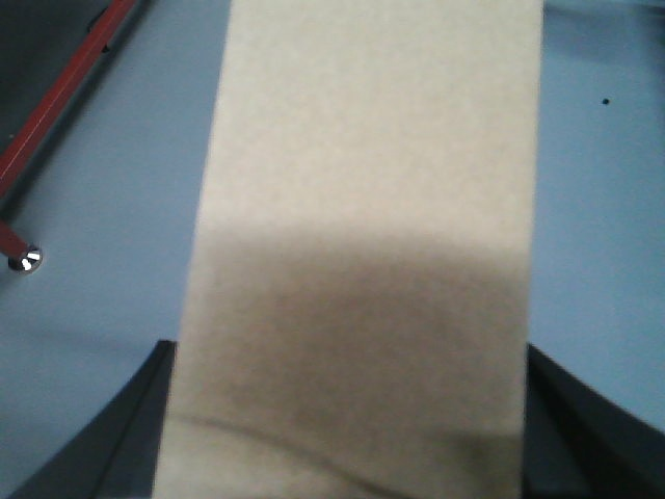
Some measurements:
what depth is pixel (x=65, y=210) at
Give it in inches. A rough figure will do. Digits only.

44

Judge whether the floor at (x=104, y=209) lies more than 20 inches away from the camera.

yes

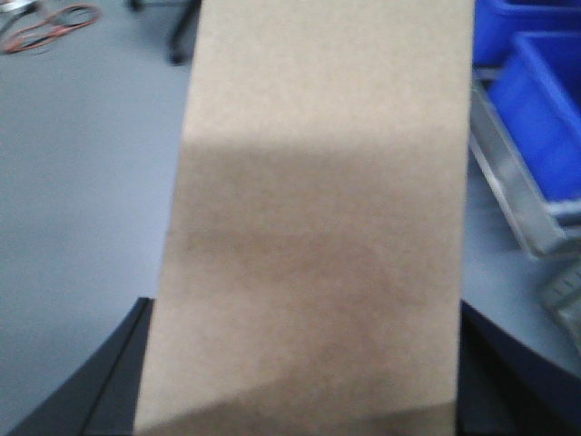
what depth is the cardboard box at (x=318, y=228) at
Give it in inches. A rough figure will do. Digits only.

3

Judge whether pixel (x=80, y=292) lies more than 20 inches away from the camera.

yes

